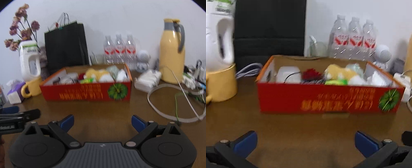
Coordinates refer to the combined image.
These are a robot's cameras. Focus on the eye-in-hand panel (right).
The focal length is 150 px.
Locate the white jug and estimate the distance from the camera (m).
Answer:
(212,28), 0.275 m

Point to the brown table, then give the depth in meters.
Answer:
(307, 125), 0.279 meters

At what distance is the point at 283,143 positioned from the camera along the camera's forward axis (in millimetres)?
229

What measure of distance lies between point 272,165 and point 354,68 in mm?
373

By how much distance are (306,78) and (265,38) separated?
20.1 centimetres

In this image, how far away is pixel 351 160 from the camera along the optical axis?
0.203m

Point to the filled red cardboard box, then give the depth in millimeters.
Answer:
(327, 100), 297 millimeters

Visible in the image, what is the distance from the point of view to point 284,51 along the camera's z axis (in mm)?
505

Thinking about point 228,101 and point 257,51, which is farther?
point 257,51

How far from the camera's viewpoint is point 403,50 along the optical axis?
2.117 ft

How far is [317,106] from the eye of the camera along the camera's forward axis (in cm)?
30.2

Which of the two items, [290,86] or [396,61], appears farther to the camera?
[396,61]

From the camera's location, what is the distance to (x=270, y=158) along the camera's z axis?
0.197 m

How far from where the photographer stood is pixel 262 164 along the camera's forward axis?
185 millimetres

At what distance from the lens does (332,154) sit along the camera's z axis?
0.702 feet

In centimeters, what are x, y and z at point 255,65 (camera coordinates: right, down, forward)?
(-17.5, -6.3, 48.1)

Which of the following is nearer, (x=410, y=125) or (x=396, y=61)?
(x=410, y=125)

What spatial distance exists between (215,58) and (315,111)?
9.71 inches

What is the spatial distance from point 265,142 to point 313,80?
0.252 metres

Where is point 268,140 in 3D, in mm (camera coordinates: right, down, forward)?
(-66, 92, 231)
